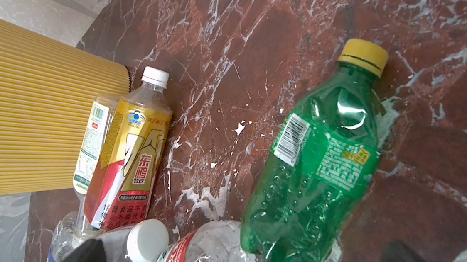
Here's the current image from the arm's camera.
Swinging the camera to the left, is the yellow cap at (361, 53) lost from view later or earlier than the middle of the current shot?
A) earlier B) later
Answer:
A) earlier
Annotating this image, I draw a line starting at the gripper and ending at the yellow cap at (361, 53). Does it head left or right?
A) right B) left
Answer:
A) right
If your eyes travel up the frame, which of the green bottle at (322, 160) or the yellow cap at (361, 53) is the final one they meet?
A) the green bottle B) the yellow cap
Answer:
B) the yellow cap
